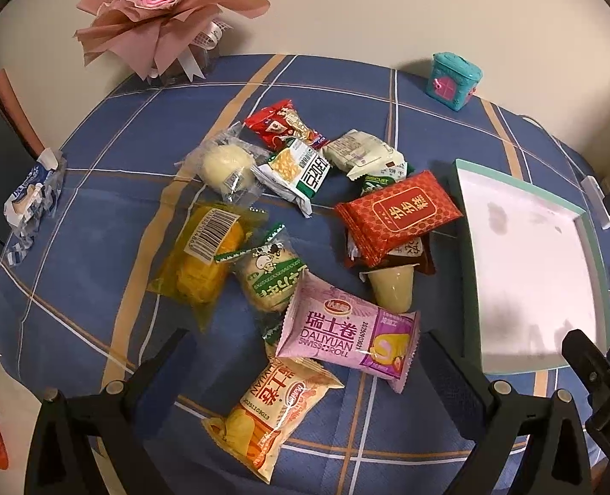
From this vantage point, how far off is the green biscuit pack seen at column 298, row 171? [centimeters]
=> 23.1 centimeters
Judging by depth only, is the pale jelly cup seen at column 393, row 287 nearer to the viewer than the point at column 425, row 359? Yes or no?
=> No
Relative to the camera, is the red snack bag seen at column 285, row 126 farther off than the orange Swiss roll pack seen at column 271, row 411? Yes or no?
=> Yes
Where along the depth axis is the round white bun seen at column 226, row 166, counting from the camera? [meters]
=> 0.232 meters
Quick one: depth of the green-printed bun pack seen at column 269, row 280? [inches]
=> 7.4 inches
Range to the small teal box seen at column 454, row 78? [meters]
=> 0.303 meters
